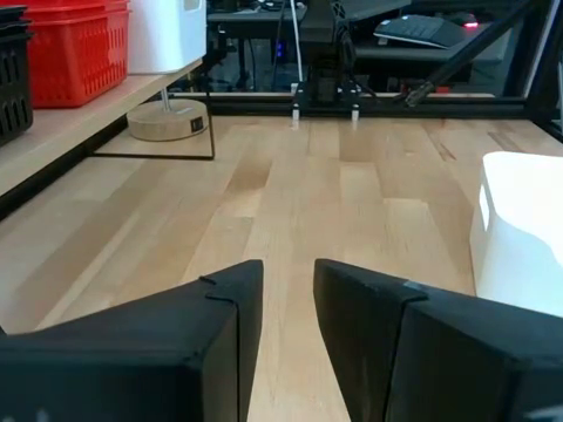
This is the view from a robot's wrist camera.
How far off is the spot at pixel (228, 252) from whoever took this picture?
16.0 in

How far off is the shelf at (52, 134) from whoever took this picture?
9.1 in

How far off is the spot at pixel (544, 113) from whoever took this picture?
29.3 in

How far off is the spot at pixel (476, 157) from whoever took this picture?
25.1 in

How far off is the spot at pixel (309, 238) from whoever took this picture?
17.0 in

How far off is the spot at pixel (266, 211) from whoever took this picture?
19.0 in

